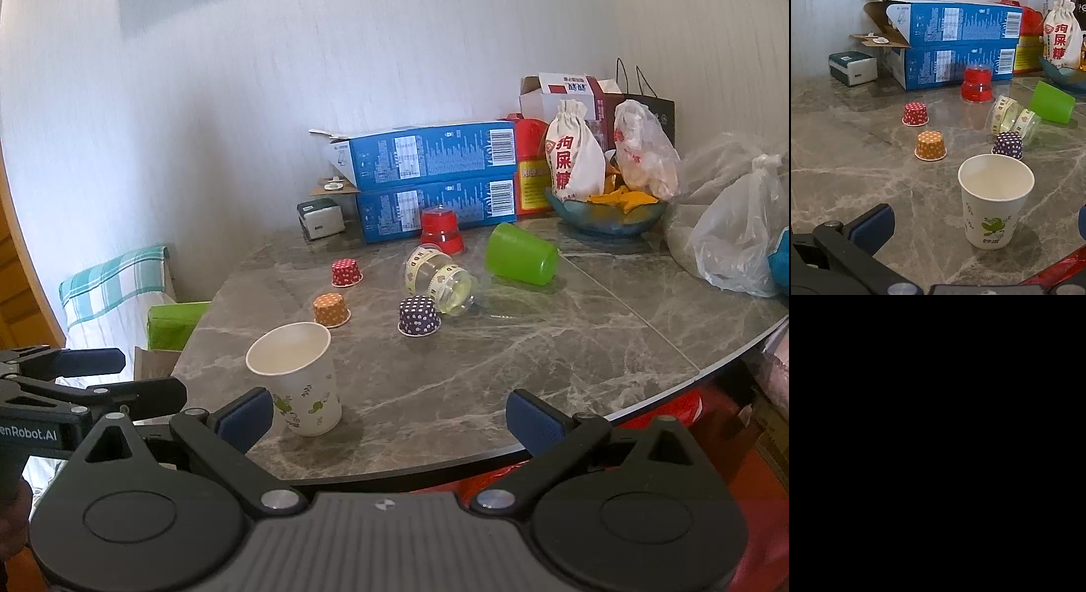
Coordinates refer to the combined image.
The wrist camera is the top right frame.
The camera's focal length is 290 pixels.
Quick one: depth of the spot at (964, 105)? Reply in plain English.
The estimated depth of the spot at (964, 105) from the camera is 60.1 centimetres.
Find how much deeper the spot at (944, 7) is than the spot at (1057, 134) in this image. Reply in plain English.
The depth of the spot at (944, 7) exceeds that of the spot at (1057, 134) by 9.6 centimetres.
I'd like to know the distance between the spot at (792, 110) and the marble table at pixel (1082, 172). Reply in plain English.
A straight line from the spot at (792, 110) to the marble table at pixel (1082, 172) would be 60.3 centimetres long.
distance camera the marble table at pixel (1082, 172)
Reply in plain English.
From where the picture was taken, the marble table at pixel (1082, 172) is about 39.2 centimetres away.
For my depth test, please say which of the spot at (914, 201) and the spot at (1066, 129) is the farther object. Reply in plain English.
Of the two, the spot at (914, 201) and the spot at (1066, 129), the farther is the spot at (1066, 129).
